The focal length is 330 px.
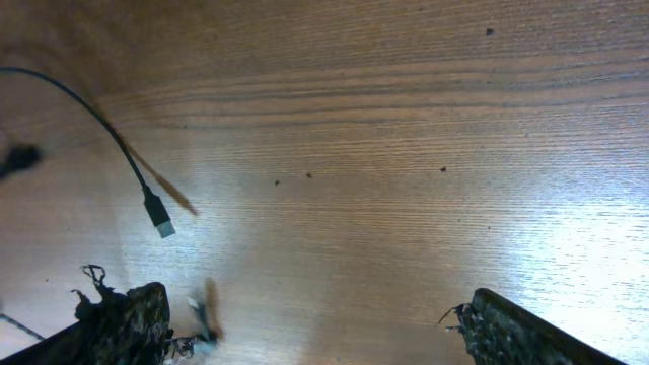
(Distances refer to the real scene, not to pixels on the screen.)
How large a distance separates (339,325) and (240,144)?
7.38 inches

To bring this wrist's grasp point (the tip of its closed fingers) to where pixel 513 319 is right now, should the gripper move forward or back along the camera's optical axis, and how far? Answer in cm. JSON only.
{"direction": "back", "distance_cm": 2.1}

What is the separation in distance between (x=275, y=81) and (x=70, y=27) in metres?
0.182

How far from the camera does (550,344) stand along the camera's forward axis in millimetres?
63

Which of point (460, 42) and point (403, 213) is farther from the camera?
point (403, 213)

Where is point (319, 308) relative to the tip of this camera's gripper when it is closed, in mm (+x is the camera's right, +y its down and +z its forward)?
(-1, 83, 209)

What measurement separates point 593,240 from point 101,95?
1.291 ft

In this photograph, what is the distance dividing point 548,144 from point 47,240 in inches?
19.70

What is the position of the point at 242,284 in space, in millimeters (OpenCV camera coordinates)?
(-76, 100, 319)

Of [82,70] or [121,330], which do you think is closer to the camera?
[121,330]

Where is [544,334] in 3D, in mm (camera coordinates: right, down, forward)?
(45, 31, 66)

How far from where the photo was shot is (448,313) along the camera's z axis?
0.268 meters

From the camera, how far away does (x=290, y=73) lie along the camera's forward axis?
231 mm

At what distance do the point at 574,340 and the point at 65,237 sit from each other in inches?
17.95

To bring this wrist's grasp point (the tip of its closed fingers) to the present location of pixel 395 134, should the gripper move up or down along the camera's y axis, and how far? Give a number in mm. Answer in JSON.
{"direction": "up", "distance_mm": 67}

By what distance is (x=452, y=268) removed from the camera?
0.252 metres

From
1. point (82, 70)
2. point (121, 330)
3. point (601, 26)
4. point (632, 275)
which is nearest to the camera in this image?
point (121, 330)

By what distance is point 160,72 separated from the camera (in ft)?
0.848

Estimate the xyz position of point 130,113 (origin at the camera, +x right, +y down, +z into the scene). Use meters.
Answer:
(-0.164, -0.059, 0.281)

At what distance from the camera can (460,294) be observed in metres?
0.259

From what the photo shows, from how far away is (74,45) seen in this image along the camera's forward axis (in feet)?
0.887

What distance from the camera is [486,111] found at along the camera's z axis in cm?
20.6

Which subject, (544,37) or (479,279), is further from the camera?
(479,279)

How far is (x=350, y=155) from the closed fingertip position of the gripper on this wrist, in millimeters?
158

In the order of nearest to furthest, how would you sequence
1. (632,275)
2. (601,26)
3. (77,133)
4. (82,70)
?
(601,26), (632,275), (82,70), (77,133)

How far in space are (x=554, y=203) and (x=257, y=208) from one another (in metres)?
0.219

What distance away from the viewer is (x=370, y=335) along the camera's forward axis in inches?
11.77
